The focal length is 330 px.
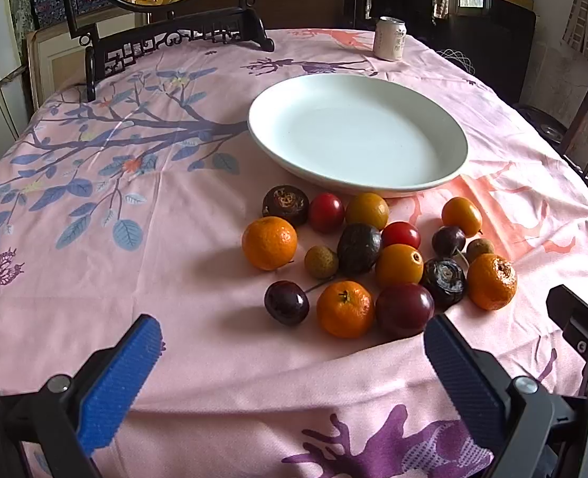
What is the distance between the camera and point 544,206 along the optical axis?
11.80 inches

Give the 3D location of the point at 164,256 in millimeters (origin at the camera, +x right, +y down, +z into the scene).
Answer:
(-105, 15, 251)

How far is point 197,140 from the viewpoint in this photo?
0.358m

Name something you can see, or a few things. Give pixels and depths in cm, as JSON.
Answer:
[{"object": "can", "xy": [390, 38], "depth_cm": 54.9}, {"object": "white plate", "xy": [357, 133], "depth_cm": 36.8}, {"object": "fruits", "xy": [371, 256], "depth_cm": 22.7}]

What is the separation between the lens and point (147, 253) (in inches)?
9.89

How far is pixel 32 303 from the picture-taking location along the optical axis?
206mm

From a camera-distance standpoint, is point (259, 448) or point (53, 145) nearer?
point (259, 448)

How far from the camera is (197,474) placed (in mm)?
144

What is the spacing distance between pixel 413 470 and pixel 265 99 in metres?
0.395

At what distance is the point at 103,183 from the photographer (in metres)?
0.307

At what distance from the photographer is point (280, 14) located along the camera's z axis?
3.555ft

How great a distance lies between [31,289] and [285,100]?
360 millimetres

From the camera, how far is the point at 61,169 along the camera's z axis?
0.330 m

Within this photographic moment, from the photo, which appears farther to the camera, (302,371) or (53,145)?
(53,145)

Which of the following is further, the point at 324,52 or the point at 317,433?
the point at 324,52

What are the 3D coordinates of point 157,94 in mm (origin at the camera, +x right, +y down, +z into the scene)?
(-220, -229, 451)

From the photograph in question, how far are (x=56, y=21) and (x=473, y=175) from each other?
5.761ft

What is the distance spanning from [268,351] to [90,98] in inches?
21.31
